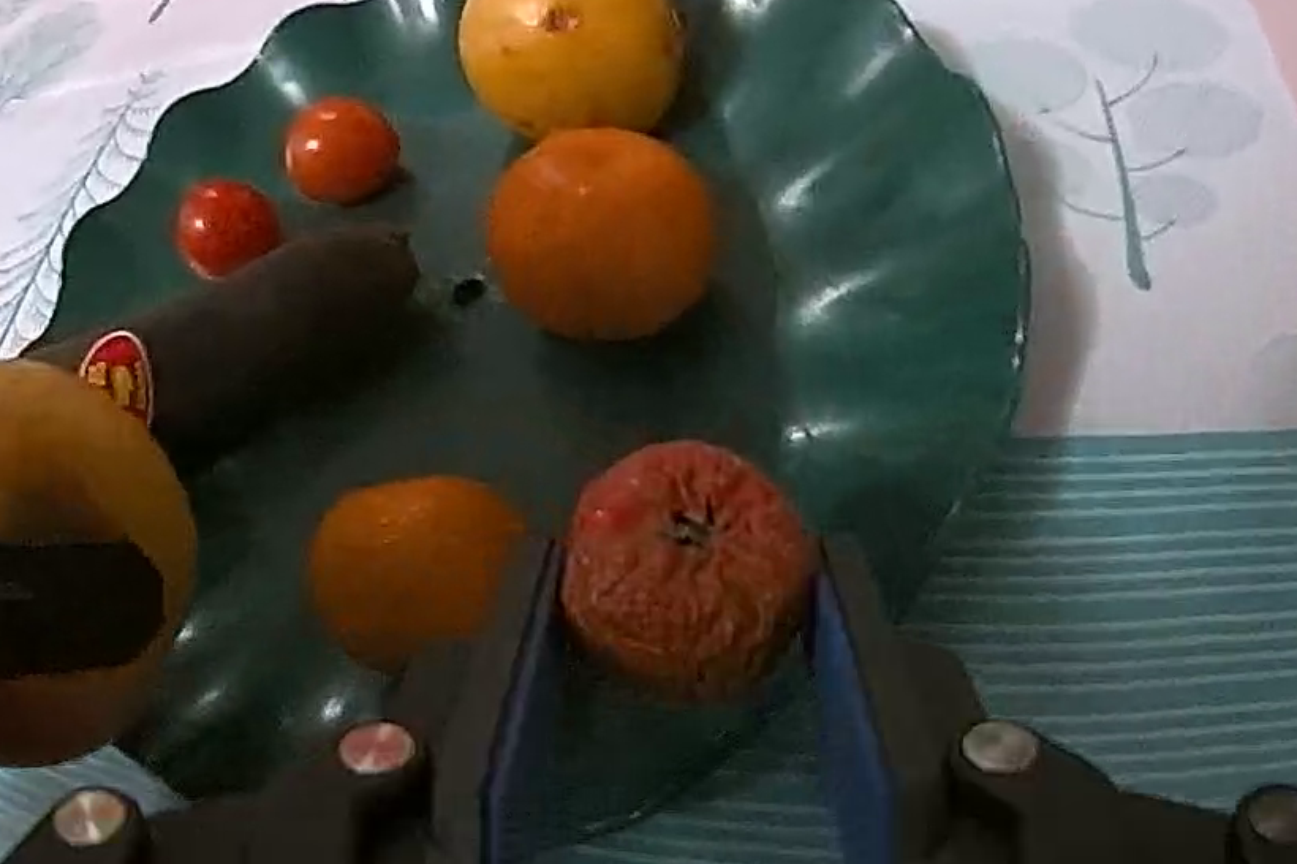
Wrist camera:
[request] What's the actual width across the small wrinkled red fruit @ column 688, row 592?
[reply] 30 millimeters
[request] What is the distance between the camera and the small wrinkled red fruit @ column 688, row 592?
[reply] 103 millimeters
